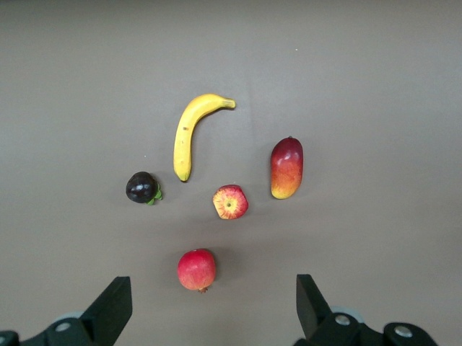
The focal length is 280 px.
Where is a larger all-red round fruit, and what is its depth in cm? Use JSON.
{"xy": [196, 269], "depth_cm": 53.6}
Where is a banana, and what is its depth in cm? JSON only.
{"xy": [206, 104], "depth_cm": 53.0}
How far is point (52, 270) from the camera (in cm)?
59.9
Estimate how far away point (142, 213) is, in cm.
58.8
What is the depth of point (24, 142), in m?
0.574
